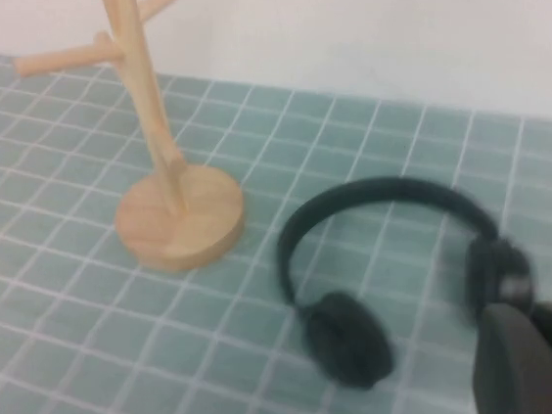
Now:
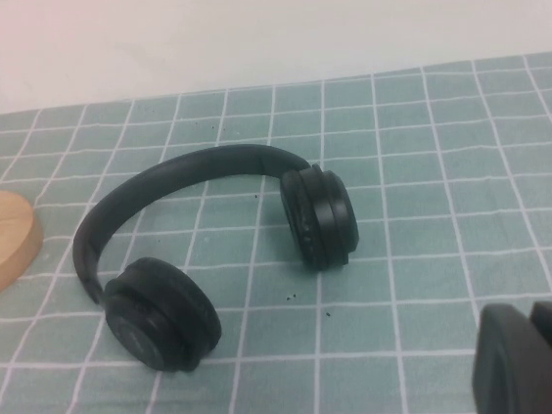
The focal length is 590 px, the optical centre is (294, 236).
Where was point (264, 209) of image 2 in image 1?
[442, 248]
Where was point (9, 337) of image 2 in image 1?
[214, 308]
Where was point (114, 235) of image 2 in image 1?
[304, 236]
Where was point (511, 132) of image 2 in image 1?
out of view
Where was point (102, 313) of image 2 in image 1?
[290, 309]
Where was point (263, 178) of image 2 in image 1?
[446, 214]
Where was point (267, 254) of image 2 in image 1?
[438, 296]
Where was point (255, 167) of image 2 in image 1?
[441, 203]
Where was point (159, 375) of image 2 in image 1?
[334, 384]
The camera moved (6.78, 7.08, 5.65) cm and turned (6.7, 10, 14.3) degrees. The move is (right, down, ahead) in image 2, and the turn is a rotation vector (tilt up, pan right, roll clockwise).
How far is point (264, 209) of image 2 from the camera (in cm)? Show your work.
Match in image 1: (442, 248)
Lens distortion: small
Without the rotation = (442, 248) rotated by (-6.7, -10, -14.3) degrees = (344, 292)
Shift in y = 292 − 209 = 83 px
Pixels from centre = 292 − 236 = 56 px
Depth = (focal length × move down − pixels from centre × move ahead) ÷ shift = (590 × 7.08 − 56 × 5.65) ÷ 83 = (4177.2 − 316.4) ÷ 83 = 3860.8 ÷ 83 = 46.5 cm
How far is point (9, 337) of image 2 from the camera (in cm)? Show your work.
Match in image 1: (214, 308)
Lens distortion: small
Without the rotation = (214, 308) rotated by (-6.7, -10, -14.3) degrees = (134, 415)
Shift in x = 134 − 9 = 125 px
Pixels from centre = 134 − 294 = -160 px
Depth = (focal length × move right − pixels from centre × move ahead) ÷ shift = (590 × 6.78 − (-160) × 5.65) ÷ 125 = (4000.2 − (-904)) ÷ 125 = 4904.2 ÷ 125 = 39.2 cm
